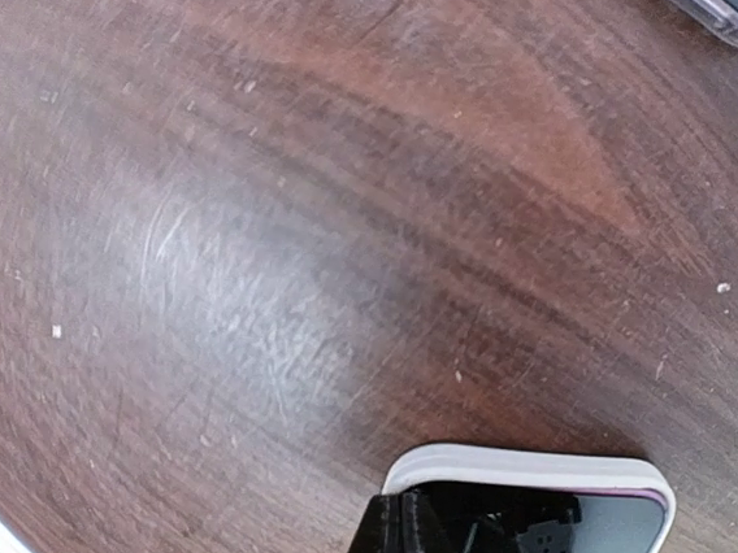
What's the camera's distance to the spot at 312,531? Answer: About 10.2 cm.
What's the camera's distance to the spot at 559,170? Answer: About 7.4 cm.
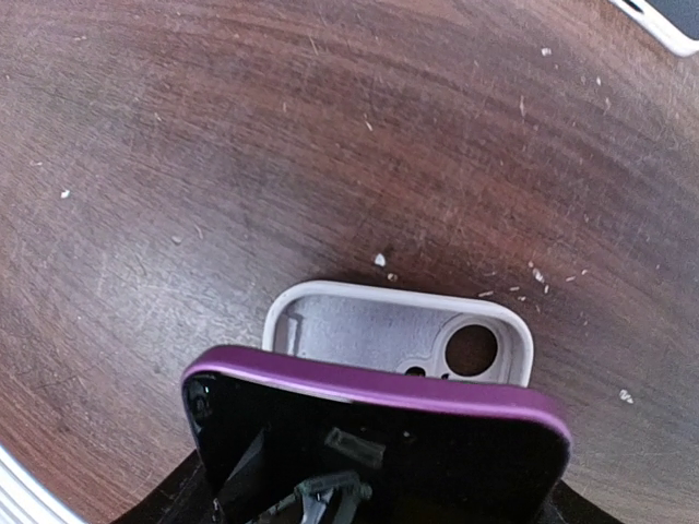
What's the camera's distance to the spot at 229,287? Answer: About 10.9 cm.
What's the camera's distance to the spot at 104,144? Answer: About 10.9 cm.
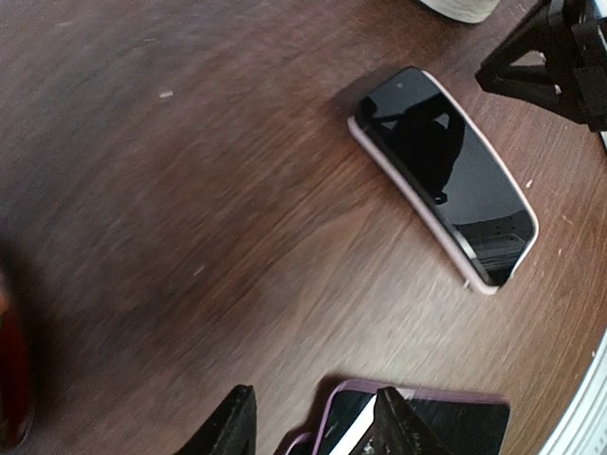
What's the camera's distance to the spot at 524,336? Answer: About 19.7 cm.
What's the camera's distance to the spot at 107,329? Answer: About 15.4 cm.
